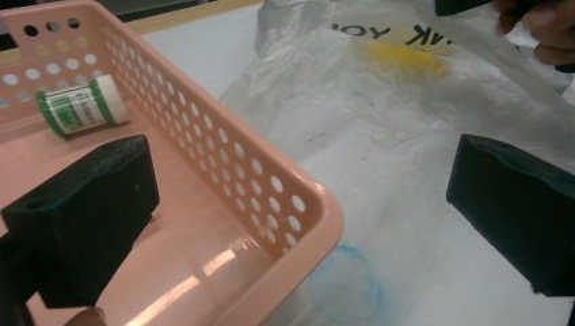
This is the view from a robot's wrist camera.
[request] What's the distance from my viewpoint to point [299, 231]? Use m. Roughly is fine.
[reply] approximately 0.15 m
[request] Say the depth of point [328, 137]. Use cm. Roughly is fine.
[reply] approximately 27 cm
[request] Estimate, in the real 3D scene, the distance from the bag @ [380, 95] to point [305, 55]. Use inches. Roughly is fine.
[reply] approximately 4 in
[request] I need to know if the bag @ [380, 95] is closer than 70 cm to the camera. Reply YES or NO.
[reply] YES
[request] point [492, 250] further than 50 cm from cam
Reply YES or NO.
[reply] NO
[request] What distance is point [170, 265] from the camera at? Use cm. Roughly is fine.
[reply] approximately 18 cm
